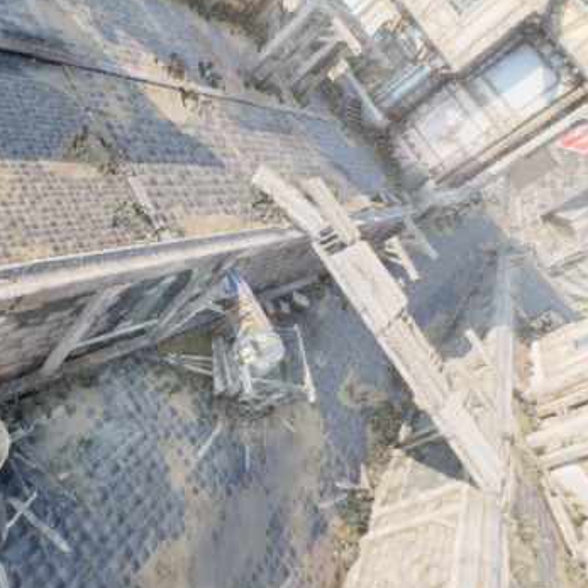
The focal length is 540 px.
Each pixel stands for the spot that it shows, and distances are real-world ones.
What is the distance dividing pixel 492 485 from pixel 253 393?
550cm

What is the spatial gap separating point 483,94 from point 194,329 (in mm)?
15206

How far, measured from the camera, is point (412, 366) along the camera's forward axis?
12974 mm

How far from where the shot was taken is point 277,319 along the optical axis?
16561 mm

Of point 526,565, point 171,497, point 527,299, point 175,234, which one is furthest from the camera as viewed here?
point 527,299

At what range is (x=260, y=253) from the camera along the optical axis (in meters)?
11.7

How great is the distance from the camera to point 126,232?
8085 mm

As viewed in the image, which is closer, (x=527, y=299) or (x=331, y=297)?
(x=331, y=297)

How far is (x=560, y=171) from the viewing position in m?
52.4

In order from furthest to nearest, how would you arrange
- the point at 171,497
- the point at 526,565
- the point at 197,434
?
1. the point at 526,565
2. the point at 197,434
3. the point at 171,497

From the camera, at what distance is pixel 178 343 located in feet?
41.5

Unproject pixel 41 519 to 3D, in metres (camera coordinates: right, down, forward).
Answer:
(-3.97, 3.51, 8.22)

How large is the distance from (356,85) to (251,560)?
713 inches

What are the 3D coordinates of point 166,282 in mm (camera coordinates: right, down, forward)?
(-2387, -235, 9771)

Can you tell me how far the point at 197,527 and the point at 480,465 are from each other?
6.36m

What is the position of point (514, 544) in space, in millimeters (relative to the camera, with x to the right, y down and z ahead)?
(4507, 5247, 12782)

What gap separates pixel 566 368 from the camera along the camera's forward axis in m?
20.4

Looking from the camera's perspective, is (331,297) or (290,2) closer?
(331,297)

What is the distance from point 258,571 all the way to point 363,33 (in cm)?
1512

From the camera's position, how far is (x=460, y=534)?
1209 centimetres

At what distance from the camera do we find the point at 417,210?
72.9 feet

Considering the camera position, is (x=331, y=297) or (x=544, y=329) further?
(x=544, y=329)

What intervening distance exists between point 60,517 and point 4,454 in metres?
1.87
